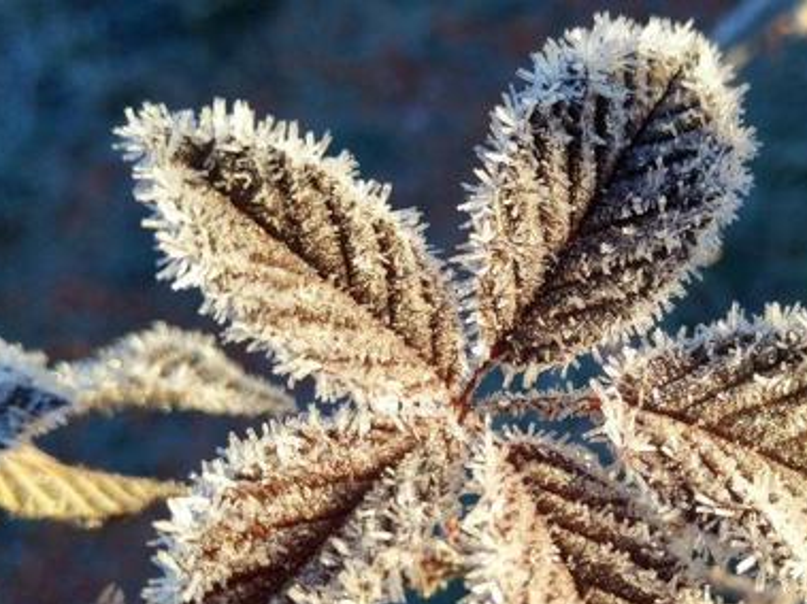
[INFO] the frost-covered leaf at 601,188 measured length: 4.0 centimeters
[INFO] required jaw opening for the frost-covered leaf at 601,188: 2.6 centimeters
[INFO] the yellow leaf at 64,490/the frost-covered leaf at 601,188 farther from lens: the yellow leaf
